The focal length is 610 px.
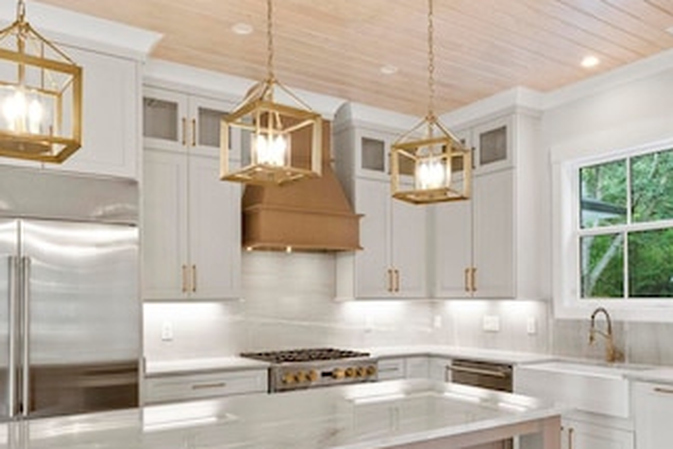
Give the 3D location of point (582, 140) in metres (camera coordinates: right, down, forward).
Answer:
(1.82, -0.60, 4.61)

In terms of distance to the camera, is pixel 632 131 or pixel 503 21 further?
pixel 632 131

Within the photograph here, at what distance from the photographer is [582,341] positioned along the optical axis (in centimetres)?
441

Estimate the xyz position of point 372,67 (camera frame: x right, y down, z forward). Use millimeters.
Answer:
(245, -1043, 4280)

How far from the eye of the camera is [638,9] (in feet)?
11.4

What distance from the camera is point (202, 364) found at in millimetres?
4079

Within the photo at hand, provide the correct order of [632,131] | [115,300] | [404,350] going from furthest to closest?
1. [404,350]
2. [632,131]
3. [115,300]

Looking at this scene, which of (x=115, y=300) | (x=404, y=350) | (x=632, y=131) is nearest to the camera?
(x=115, y=300)

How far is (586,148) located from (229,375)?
3047 mm

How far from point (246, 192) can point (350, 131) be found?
3.58 ft

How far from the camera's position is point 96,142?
350cm

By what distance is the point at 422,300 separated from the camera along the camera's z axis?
5428 millimetres

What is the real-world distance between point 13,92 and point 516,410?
2060 millimetres

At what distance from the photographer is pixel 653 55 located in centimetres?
412

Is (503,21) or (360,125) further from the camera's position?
(360,125)

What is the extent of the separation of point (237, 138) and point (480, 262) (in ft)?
7.01

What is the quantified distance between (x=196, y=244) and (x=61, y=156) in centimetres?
237

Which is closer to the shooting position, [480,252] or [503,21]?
[503,21]

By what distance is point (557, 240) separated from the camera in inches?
185

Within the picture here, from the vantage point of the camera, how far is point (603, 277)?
4.47m

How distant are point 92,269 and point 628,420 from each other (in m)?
3.27

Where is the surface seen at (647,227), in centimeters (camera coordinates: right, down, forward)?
(213, 4, 422)

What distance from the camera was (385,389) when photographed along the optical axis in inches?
111
